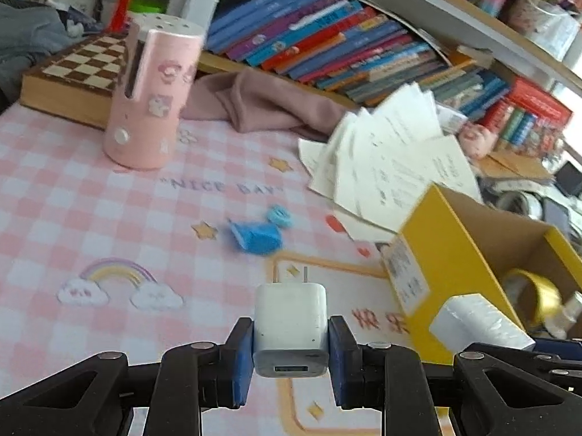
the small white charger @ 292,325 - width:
2.3 cm
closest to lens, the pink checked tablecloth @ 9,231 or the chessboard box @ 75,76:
The pink checked tablecloth
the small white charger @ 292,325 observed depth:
13.0 cm
